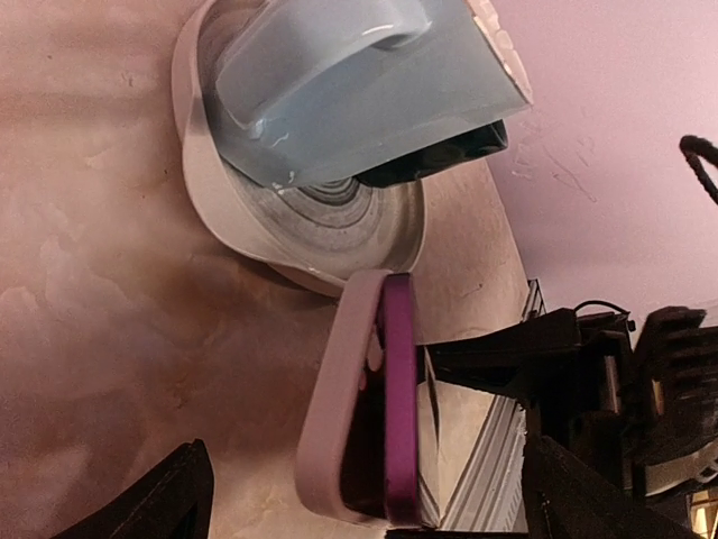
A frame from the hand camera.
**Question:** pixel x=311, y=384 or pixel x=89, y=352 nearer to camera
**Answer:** Pixel x=89, y=352.

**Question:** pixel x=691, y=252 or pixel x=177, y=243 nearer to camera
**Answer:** Pixel x=177, y=243.

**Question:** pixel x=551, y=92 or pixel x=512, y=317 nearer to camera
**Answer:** Pixel x=512, y=317.

